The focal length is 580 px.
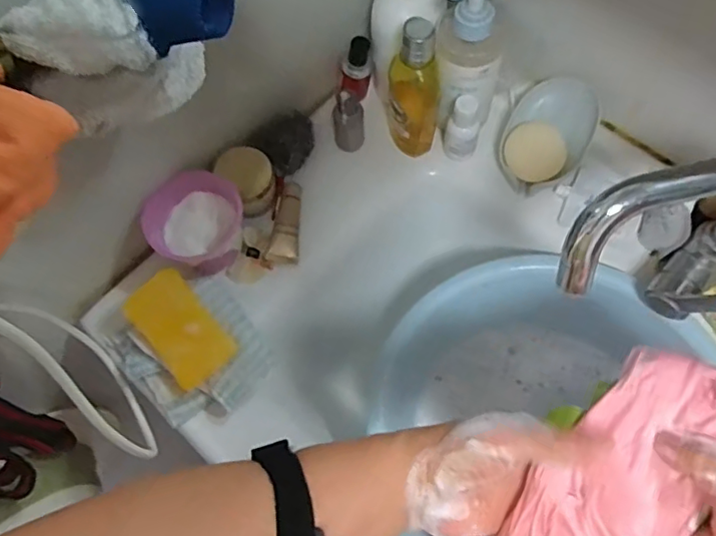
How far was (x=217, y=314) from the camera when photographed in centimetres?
52.6

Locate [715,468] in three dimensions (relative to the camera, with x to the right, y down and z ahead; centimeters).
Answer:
(19.4, 10.9, 31.4)

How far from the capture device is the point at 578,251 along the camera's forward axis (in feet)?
1.19

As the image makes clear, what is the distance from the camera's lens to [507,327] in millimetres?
605

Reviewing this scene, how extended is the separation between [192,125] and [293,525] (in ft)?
1.15

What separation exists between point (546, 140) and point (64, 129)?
43.9 centimetres

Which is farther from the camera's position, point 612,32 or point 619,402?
point 612,32

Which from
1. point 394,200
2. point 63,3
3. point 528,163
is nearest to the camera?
point 63,3

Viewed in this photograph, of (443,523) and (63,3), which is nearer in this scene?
(63,3)

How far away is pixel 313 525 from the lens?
0.31 m

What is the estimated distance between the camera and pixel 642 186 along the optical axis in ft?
1.16

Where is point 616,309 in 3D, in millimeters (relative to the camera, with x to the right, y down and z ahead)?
(243, 39, 541)

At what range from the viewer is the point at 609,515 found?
1.114 feet

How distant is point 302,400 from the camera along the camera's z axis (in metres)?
0.60

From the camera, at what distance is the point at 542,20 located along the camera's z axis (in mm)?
562

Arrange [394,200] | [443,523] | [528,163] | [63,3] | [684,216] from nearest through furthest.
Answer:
[63,3] → [443,523] → [684,216] → [528,163] → [394,200]

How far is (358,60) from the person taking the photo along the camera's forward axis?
0.58 m

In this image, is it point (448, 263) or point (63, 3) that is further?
point (448, 263)

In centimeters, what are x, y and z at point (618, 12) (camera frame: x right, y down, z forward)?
(24.7, -24.3, 53.9)

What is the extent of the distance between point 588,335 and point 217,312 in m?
0.38

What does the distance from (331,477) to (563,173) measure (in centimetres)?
39.3

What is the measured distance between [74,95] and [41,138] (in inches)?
1.72

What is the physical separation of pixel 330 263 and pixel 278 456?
1.002ft
